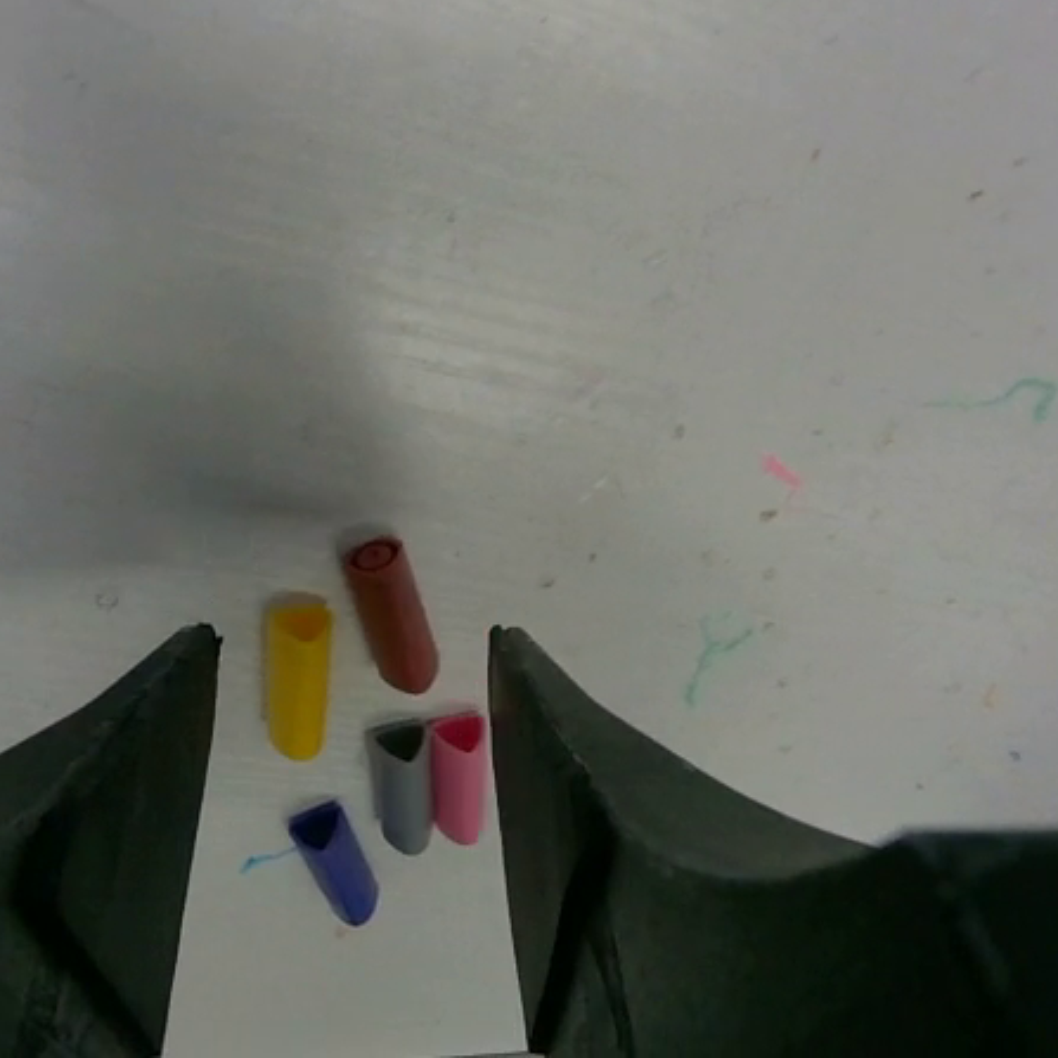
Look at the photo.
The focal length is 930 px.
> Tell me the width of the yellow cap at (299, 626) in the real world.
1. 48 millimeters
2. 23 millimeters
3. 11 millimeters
3.
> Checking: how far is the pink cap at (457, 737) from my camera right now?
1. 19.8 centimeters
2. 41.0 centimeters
1.
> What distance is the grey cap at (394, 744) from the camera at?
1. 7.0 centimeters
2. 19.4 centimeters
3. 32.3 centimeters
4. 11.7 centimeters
2.
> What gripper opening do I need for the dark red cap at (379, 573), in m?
0.012 meters
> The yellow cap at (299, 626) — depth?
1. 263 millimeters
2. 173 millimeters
2.
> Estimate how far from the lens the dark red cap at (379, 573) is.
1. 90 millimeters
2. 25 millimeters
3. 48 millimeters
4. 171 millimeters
4.
